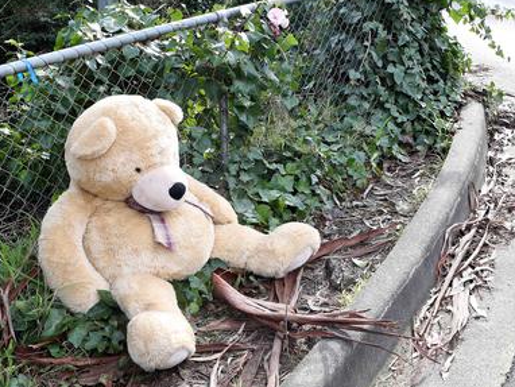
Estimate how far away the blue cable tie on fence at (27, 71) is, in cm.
307.4
